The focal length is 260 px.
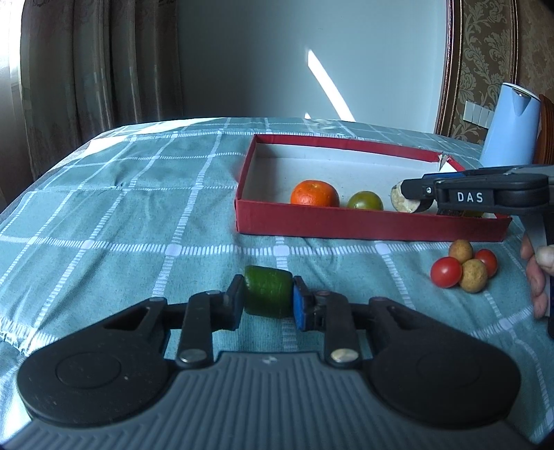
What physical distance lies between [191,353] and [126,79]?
101.9 centimetres

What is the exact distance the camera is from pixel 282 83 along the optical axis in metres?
1.05

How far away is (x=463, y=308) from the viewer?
15.2 cm

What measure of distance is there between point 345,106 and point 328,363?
1.16 metres

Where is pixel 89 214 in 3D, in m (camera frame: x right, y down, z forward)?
(-0.199, -0.006, 0.236)

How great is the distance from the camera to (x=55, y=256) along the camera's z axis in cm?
17.9

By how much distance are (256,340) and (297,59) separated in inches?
44.90

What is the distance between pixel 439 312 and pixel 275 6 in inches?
48.10

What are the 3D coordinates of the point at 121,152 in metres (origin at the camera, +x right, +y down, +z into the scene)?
(-0.263, -0.119, 0.395)

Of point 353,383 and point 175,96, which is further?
point 175,96

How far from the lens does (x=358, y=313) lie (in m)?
0.09

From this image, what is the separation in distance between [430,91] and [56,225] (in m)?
1.29

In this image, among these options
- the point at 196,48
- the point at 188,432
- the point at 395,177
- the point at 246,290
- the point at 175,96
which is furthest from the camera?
the point at 175,96

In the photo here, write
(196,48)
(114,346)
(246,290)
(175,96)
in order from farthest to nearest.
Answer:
(175,96), (196,48), (246,290), (114,346)

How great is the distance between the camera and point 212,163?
344 mm

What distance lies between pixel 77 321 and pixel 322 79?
1160 mm

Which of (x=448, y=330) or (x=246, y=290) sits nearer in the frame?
(x=448, y=330)

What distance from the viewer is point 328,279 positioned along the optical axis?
0.18 metres

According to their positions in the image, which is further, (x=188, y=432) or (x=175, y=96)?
(x=175, y=96)

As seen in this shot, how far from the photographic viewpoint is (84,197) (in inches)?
10.47

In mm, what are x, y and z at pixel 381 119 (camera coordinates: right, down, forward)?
(504, -448, 1020)

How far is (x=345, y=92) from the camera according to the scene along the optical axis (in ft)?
3.29

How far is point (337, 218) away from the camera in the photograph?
20.6cm
